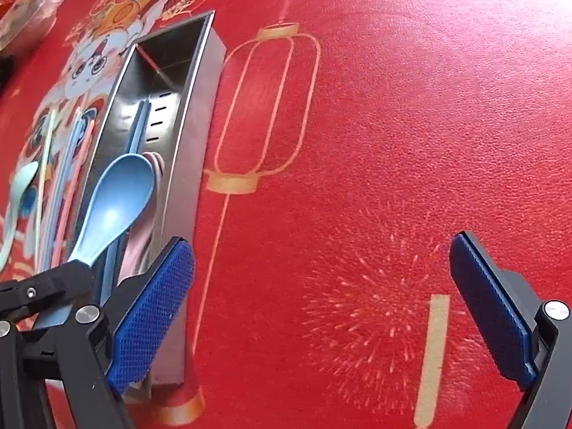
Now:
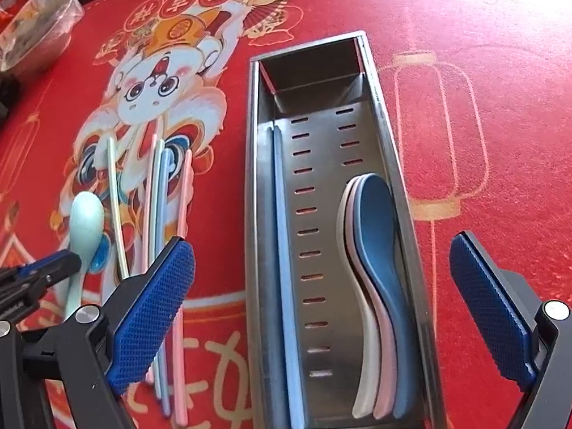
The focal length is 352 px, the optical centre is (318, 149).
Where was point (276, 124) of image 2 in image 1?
[148, 98]
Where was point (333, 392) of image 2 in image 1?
hidden
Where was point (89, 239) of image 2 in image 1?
[19, 190]
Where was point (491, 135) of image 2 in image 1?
[318, 111]
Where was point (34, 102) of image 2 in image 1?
[20, 79]
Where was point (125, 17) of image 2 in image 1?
[93, 2]
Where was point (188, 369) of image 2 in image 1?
hidden
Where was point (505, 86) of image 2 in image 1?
[358, 56]
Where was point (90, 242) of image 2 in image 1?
[23, 193]
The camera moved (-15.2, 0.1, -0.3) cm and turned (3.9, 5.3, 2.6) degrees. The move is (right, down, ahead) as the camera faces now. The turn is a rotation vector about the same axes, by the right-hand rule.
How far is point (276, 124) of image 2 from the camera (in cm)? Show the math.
Same point in image 1: (148, 98)
Lens distortion: too large to triangulate
Depth ≈ 28.8 cm
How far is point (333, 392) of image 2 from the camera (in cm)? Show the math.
Same point in image 1: hidden, so can't triangulate
Depth ≈ 17.3 cm
